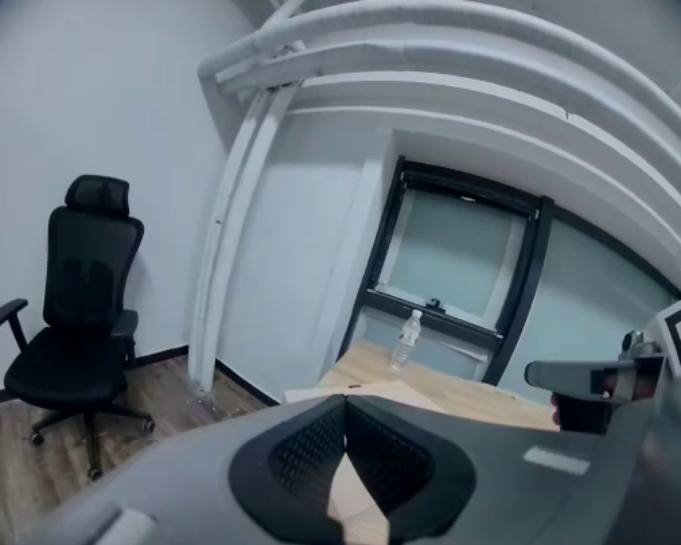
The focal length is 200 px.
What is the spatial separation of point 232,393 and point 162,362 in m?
0.622

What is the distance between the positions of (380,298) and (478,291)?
601 millimetres

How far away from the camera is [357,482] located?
0.180m

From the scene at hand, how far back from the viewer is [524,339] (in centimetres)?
92.9

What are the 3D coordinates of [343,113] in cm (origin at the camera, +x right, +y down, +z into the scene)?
(1.7, -96.9, 109.3)

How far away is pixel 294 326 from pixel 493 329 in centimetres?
118.6

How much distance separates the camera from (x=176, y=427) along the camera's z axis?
29.24 inches

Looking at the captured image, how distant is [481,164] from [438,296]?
31.68 inches

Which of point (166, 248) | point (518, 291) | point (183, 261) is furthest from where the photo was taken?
point (183, 261)

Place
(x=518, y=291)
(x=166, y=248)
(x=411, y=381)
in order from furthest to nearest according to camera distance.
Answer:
(x=166, y=248) → (x=518, y=291) → (x=411, y=381)

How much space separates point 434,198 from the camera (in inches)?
47.08

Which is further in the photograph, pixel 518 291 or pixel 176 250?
pixel 176 250

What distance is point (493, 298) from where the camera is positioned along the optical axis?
103.5 cm

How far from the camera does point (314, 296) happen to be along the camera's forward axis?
1.084m

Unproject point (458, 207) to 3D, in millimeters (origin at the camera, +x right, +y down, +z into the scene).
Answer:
(717, -412, 1138)

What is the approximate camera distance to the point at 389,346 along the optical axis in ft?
4.016

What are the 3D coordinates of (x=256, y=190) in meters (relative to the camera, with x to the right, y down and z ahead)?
(-0.558, -0.559, 1.284)

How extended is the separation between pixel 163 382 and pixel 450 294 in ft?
6.432

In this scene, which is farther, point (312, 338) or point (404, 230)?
point (404, 230)

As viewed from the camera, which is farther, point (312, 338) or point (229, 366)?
point (229, 366)

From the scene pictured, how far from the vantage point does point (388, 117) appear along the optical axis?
0.972 m

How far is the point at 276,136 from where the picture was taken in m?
1.262

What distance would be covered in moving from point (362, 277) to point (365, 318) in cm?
27.9
